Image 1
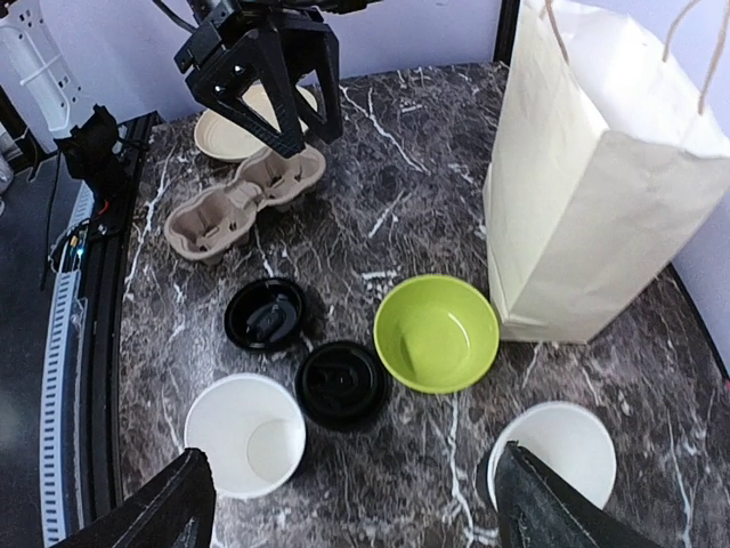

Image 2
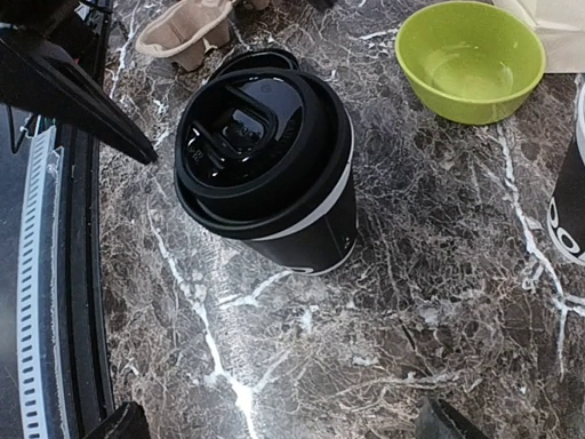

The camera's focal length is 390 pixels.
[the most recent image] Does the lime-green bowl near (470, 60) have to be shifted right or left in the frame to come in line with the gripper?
Left
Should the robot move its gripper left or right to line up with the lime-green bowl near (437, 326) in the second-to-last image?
Right
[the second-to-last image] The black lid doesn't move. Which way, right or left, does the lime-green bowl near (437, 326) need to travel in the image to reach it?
Left
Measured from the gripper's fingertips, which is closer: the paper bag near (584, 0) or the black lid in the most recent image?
The black lid
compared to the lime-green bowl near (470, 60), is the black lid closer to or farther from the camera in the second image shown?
Closer
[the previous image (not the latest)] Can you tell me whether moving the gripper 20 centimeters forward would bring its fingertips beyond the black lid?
No
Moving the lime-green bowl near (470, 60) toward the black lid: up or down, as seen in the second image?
Down
